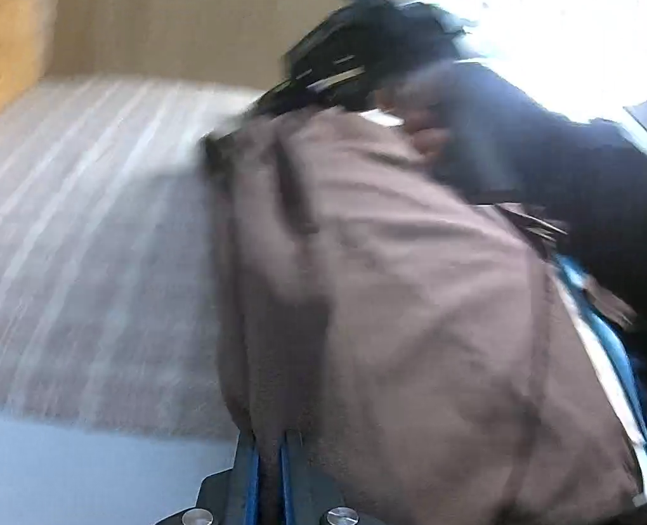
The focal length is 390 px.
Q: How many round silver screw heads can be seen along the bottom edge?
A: There are two round silver screw heads.
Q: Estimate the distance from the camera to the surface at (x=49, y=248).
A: Looks like 24.0 cm.
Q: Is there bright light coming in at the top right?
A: Yes, very bright
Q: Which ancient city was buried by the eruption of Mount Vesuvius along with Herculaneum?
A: Pompeii
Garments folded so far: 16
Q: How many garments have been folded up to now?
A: 16 garments
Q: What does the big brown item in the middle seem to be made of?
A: Fabric
